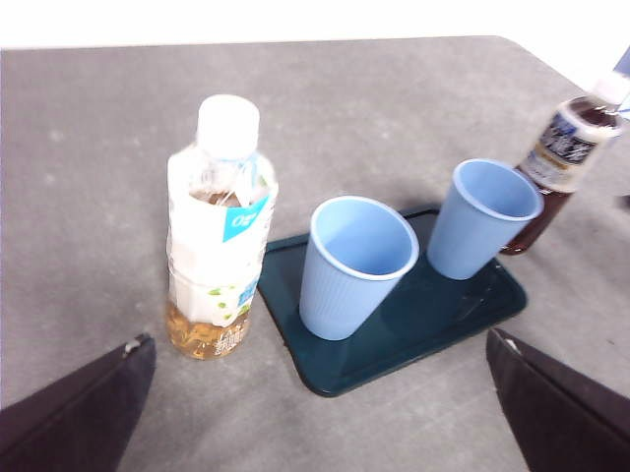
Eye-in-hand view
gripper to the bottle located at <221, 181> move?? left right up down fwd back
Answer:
5.6 cm to the left, 1.3 cm up, 13.7 cm forward.
